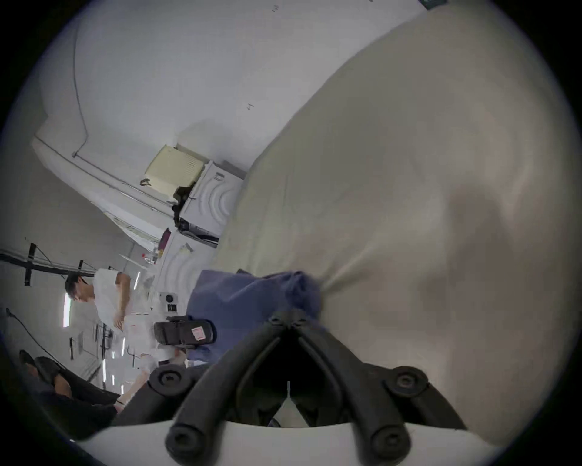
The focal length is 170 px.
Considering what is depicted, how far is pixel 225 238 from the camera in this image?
89.5 cm

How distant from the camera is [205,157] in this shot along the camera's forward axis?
1.424 metres

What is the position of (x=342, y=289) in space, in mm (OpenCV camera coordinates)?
(49, 54, 155)

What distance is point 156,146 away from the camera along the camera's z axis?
1.304 m

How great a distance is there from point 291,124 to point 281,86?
0.291 metres

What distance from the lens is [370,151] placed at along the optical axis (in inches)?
7.52

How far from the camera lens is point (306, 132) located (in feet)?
1.483

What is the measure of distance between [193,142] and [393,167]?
1.667m

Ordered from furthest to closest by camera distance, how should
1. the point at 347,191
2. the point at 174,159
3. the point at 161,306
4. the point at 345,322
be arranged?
the point at 174,159 > the point at 161,306 > the point at 347,191 > the point at 345,322

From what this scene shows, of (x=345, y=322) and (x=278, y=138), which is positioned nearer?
(x=345, y=322)

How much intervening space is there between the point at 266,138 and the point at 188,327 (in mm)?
1271

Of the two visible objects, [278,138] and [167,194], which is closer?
[278,138]

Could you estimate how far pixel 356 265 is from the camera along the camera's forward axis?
0.501 feet

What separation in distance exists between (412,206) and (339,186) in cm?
11.3

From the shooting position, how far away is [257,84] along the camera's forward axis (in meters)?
0.764

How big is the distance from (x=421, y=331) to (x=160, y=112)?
1.813m

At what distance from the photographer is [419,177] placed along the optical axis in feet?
0.400

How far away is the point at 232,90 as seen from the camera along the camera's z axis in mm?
808

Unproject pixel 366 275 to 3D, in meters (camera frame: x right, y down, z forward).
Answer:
(0.066, 0.037, 0.140)

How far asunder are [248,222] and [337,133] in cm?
39.6

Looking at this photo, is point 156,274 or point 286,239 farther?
point 156,274

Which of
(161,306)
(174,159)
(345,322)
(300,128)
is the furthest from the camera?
(174,159)

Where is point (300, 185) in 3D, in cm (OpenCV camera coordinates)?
(1.8, -9.5, 33.0)
